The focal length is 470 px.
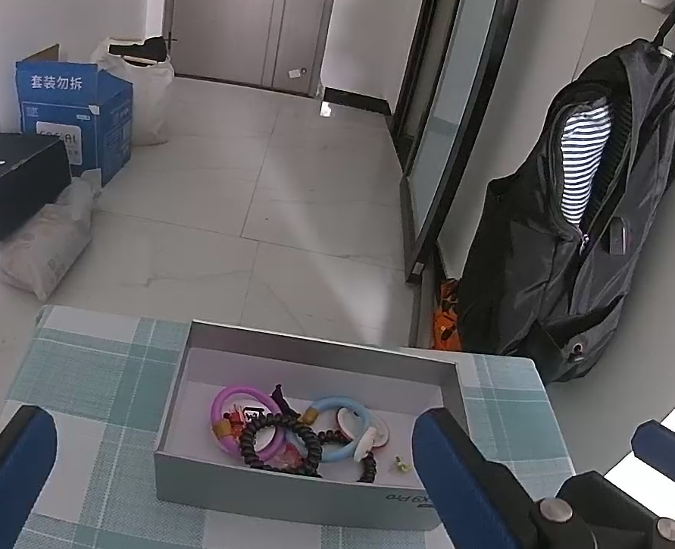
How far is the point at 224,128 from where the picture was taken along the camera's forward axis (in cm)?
176.5

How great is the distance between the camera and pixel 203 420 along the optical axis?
0.949 feet

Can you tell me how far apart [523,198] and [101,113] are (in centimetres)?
109.6

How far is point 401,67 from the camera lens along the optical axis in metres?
2.253

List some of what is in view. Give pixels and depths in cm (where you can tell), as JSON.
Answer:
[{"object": "blue carton", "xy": [74, 107], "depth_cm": 106.6}, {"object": "black backpack", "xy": [574, 228], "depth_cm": 45.7}, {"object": "light blue ring", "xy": [335, 440]}, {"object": "grey open box", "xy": [294, 494], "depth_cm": 22.8}, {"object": "pink ring", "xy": [222, 399]}]

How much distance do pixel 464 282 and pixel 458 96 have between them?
0.677 m

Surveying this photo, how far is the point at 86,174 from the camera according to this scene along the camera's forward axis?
1.185 meters

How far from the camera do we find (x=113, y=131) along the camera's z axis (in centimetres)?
120.3

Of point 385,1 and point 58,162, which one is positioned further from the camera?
point 385,1

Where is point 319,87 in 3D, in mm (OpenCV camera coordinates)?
(-62, -980, 2332)

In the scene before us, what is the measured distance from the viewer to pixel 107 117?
1.139m

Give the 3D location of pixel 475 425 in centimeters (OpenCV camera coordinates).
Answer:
(11.5, 11.8, 35.3)

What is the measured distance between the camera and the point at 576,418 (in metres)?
0.569

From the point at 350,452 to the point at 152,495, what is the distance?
0.409 feet

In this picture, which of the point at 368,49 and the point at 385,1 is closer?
the point at 385,1

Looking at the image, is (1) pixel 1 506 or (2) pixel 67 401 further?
(2) pixel 67 401

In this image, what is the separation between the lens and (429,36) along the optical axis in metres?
1.828

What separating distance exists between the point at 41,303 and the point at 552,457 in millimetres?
940
